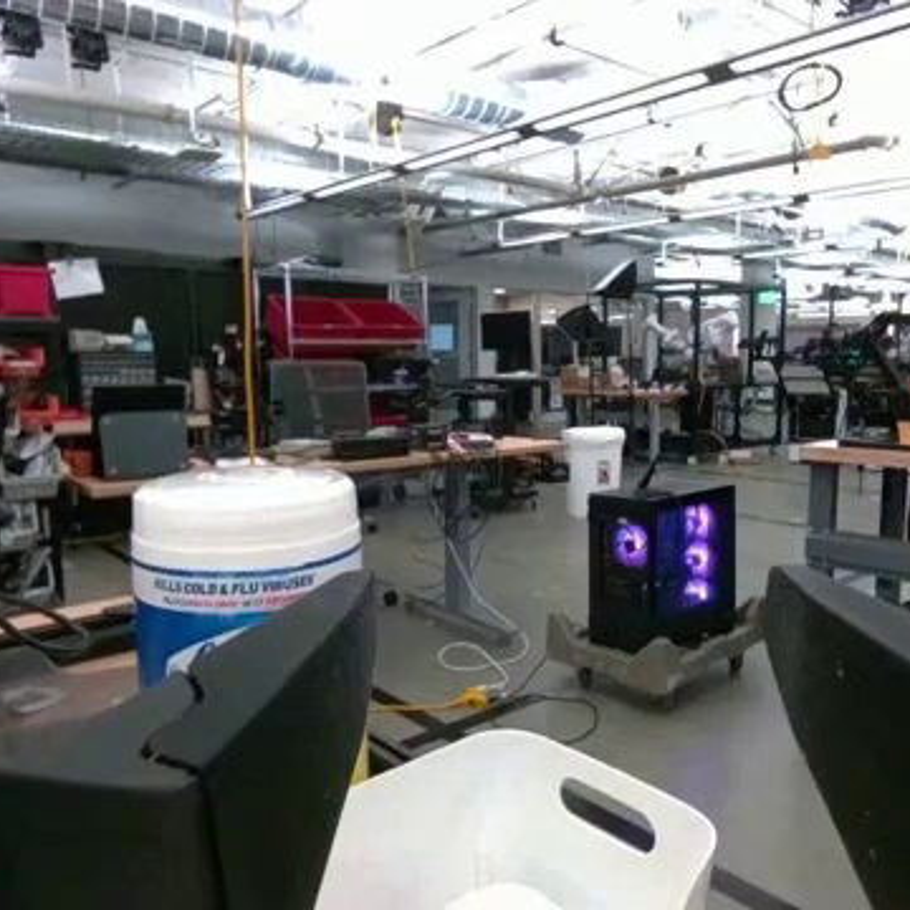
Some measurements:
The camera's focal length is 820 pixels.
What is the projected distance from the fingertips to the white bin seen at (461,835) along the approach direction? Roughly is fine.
about 20 cm
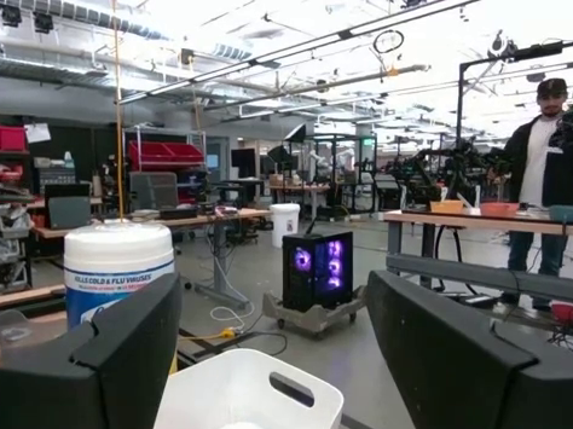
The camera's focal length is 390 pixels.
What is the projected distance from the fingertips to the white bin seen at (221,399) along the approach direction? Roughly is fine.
about 20 cm
